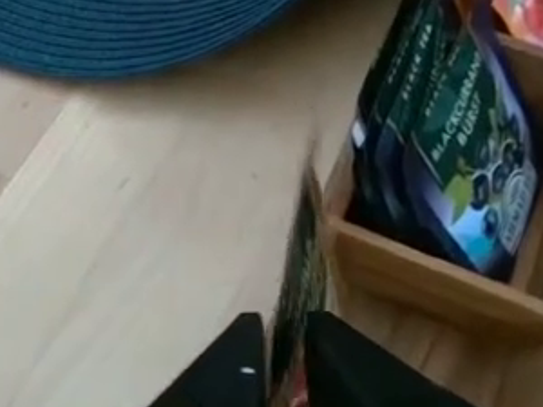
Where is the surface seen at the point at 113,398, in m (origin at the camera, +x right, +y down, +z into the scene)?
(-0.052, 0.064, 0.183)

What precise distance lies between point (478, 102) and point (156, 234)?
0.113 meters

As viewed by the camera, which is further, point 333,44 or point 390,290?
point 333,44

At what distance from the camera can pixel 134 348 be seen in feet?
0.627

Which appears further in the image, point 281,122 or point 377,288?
point 281,122

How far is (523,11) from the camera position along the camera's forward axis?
0.651 feet

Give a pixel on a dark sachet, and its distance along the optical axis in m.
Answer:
(458, 131), 0.173 m

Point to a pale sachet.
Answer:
(297,293)

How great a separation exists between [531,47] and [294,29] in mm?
96

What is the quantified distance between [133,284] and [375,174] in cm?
9.4

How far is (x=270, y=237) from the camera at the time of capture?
211 mm

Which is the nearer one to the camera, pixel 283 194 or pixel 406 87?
pixel 406 87

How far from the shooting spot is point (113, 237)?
206mm

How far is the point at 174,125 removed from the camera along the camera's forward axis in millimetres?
227

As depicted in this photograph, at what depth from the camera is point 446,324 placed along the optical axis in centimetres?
19.5

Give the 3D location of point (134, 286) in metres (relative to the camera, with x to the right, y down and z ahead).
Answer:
(-0.048, 0.029, 0.200)

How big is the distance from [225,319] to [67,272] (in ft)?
0.191

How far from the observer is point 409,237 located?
16.7 cm

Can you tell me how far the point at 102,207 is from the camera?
0.211 meters
